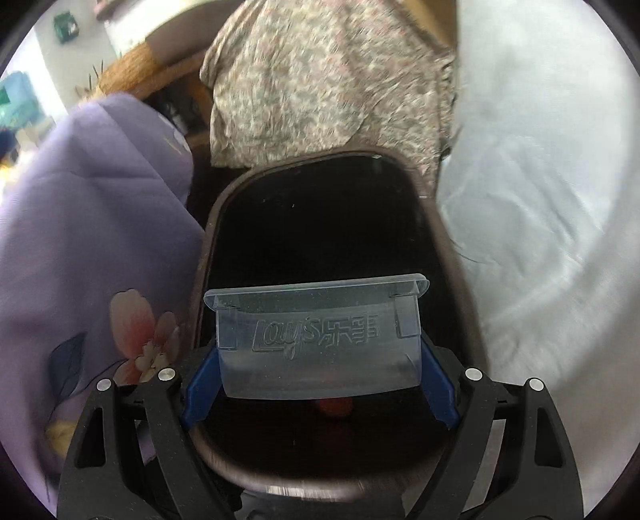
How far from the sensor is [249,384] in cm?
8.8

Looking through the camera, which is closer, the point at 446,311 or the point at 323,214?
the point at 446,311

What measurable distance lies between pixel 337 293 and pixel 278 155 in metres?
0.589

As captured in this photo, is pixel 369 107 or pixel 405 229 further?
pixel 369 107

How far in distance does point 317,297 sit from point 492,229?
22.0cm

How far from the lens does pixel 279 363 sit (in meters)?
0.089

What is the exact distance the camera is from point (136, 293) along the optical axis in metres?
0.194

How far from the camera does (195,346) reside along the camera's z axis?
16.8 cm

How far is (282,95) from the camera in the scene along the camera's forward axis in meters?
0.465

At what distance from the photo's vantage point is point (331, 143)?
0.527 meters

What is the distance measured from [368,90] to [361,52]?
9.2cm

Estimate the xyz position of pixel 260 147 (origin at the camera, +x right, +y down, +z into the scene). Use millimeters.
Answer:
(-152, -284, 571)

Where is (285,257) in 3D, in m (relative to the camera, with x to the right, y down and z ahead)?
(-0.052, -0.002, 0.366)

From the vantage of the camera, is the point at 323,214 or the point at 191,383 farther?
the point at 323,214

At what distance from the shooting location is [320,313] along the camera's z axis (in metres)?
0.095

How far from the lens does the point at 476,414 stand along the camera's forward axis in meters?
0.049

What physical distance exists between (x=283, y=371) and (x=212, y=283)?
150 mm
